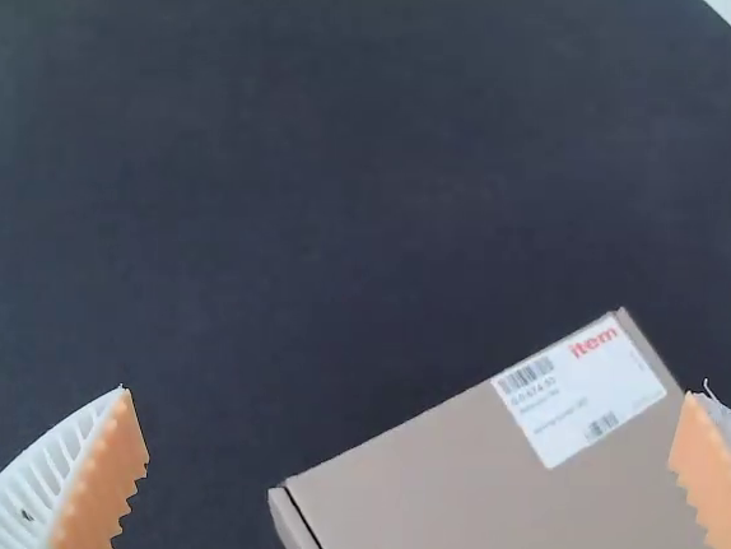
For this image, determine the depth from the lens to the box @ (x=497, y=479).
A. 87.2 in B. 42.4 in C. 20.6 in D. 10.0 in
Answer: D
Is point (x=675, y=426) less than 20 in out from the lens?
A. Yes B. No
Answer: A
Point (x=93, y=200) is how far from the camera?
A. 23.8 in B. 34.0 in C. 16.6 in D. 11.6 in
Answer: C
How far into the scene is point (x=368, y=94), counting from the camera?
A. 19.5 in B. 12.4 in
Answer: A
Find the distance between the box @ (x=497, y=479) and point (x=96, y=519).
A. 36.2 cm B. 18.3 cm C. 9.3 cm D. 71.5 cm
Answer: B
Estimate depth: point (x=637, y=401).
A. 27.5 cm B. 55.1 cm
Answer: A
